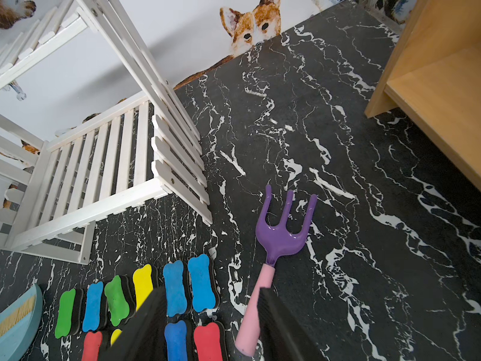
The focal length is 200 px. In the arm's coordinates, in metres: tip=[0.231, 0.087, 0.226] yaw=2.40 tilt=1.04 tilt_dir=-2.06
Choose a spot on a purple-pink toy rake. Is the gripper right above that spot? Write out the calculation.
Purple-pink toy rake: at (282, 243)
Going straight down, the gripper lands at: (278, 306)
Error right in the image: about 0.019 m
Error up in the image: about 0.071 m
Image right, in the arm's axes = (cos(yaw), sin(yaw)) = (cos(2.40), sin(2.40)) = (-0.737, 0.675)
Image up, in the arm's axes = (-sin(yaw), cos(yaw)) = (-0.675, -0.737)
Move = error right * image right + error up * image up = 0.019 * (-0.737, 0.675) + 0.071 * (-0.675, -0.737) = (-0.062, -0.040) m
New position = tip + move = (0.231, 0.087) + (-0.062, -0.040) = (0.169, 0.047) m
Length of the move = sqrt((-0.062)^2 + (-0.040)^2) = 0.074 m
Lined up (within 0.02 m)? 0.074 >= 0.02, so no
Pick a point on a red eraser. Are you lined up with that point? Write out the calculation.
Red eraser: at (208, 335)
Going straight down, the gripper lands at: (278, 306)
Error right in the image: about -0.092 m
Error up in the image: about -0.031 m
Image right, in the arm's axes = (cos(yaw), sin(yaw)) = (cos(2.40), sin(2.40)) = (-0.737, 0.675)
Image up, in the arm's axes = (-sin(yaw), cos(yaw)) = (-0.675, -0.737)
Move = error right * image right + error up * image up = -0.092 * (-0.737, 0.675) + (-0.031) * (-0.675, -0.737) = (0.089, -0.039) m
New position = tip + move = (0.231, 0.087) + (0.089, -0.039) = (0.320, 0.048) m
Length of the move = sqrt(0.089^2 + (-0.039)^2) = 0.097 m
Lined up (within 0.02 m)? 0.097 >= 0.02, so no
